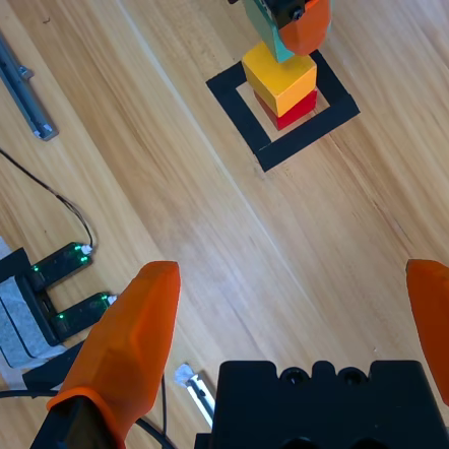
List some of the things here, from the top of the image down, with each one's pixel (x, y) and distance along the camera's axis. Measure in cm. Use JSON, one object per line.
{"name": "yellow block", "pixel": [281, 85], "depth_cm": 28.2}
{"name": "red block", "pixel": [307, 105], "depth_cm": 33.9}
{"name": "black square frame", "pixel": [342, 107], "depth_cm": 36.0}

